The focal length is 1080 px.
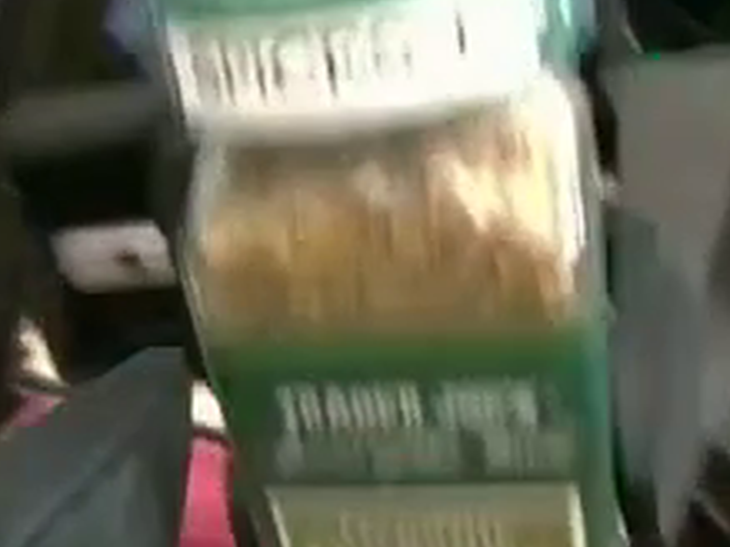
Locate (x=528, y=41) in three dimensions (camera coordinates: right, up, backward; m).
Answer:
(0.015, 0.021, -0.099)

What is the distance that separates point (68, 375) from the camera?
220mm

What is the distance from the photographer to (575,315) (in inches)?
3.98

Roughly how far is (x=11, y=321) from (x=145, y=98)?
0.894 feet

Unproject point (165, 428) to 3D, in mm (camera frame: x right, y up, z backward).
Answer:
(-17, -13, -95)

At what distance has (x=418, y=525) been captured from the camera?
0.112 metres

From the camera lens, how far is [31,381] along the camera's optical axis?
18.64 inches

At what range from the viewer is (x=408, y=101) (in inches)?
3.85

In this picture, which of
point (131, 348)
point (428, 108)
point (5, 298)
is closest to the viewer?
point (428, 108)

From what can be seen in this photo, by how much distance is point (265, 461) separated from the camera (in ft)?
0.374

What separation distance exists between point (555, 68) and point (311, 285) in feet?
0.101

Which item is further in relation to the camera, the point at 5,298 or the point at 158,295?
the point at 5,298

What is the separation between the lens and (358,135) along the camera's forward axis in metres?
0.101

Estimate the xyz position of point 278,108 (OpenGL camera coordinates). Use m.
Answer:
(-0.008, 0.015, -0.101)

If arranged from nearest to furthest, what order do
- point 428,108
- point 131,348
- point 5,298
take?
point 428,108, point 131,348, point 5,298

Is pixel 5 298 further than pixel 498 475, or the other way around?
pixel 5 298

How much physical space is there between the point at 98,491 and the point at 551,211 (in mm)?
46

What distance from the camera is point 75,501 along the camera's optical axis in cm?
7.5

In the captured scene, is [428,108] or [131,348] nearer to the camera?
[428,108]

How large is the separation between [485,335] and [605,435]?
0.058ft

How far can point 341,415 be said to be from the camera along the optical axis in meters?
0.110

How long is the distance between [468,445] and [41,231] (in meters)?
0.126
